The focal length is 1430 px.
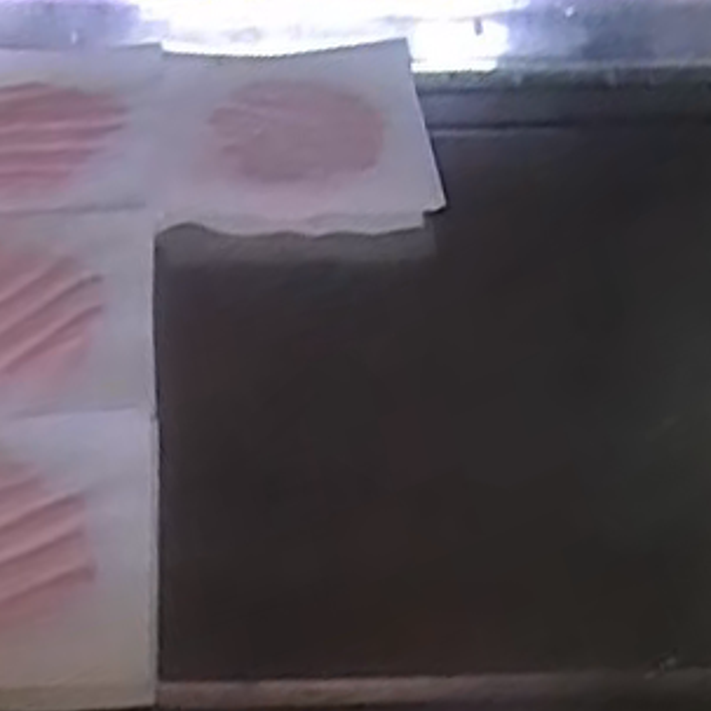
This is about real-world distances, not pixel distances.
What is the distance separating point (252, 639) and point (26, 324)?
0.494ft

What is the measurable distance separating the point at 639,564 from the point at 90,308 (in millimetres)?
211

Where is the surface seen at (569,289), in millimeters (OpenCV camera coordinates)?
(82, -25, 553)

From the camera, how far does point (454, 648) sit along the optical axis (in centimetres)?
43.7

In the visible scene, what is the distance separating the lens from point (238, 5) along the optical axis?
0.612 meters

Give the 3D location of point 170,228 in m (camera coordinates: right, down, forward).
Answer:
(-0.073, -0.050, 0.557)

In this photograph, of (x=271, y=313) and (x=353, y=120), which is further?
(x=353, y=120)

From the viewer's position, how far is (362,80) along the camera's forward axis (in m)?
0.611

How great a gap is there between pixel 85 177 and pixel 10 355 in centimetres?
9.8

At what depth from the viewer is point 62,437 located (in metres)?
0.472

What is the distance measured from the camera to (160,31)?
62.2 cm

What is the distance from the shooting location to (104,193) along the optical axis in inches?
22.00

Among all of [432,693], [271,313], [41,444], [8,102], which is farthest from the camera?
[8,102]

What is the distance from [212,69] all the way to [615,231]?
19.1 centimetres

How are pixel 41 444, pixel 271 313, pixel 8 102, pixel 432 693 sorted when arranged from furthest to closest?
pixel 8 102 > pixel 271 313 > pixel 41 444 > pixel 432 693

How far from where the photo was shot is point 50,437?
1.550 feet

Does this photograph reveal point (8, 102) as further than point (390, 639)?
Yes

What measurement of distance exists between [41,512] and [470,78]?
302 mm

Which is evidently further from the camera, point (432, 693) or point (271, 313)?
point (271, 313)

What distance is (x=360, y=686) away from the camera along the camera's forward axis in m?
0.427

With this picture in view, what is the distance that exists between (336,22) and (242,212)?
4.34 inches

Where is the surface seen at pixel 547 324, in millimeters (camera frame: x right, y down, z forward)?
(71, -12, 538)

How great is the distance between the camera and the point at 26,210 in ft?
1.800
